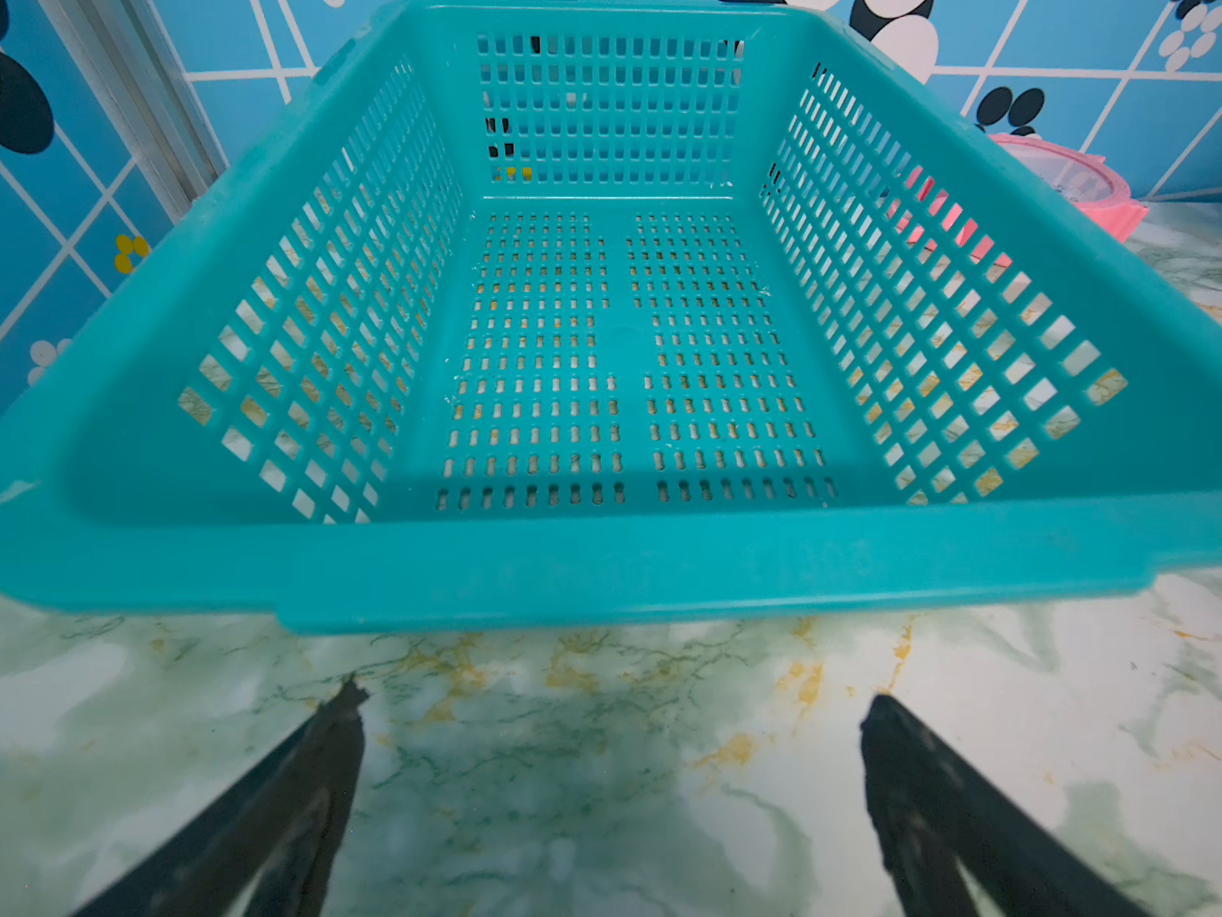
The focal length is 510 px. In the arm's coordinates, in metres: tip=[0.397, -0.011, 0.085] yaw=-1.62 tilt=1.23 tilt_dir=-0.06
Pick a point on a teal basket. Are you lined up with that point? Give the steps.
Teal basket: at (560, 572)
Spot straight below the gripper: (596, 804)
Offset right in the picture ~ -0.008 m
Offset up in the picture ~ 0.014 m
Picture right, in the arm's axes = (cos(yaw), sin(yaw)) = (cos(-1.62), sin(-1.62)) = (-0.049, -0.999)
Picture up, in the arm's axes = (-sin(yaw), cos(yaw)) = (0.999, -0.049)
Move = offset right * picture right + offset up * picture up = -0.008 * (-0.049, -0.999) + 0.014 * (0.999, -0.049) = (0.014, 0.007) m
Target = tip + move = (0.397, -0.011) + (0.014, 0.007) = (0.411, -0.004) m
Distance to move = sqrt(0.014**2 + 0.007**2) = 0.016 m
Lined up (within 0.02 m)? 0.016 < 0.02, so yes
